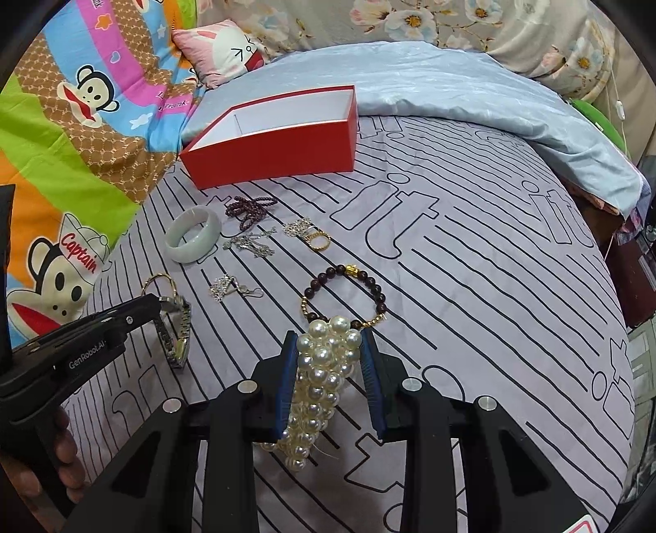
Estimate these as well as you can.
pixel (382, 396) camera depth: 7.2 cm
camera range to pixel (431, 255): 19.9 cm
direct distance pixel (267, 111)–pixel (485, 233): 39.9 cm
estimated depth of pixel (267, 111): 37.5 cm
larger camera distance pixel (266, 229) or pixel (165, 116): Pixel (165, 116)
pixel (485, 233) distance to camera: 20.1 cm
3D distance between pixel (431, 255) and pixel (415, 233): 2.7 cm
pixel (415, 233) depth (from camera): 21.4 cm
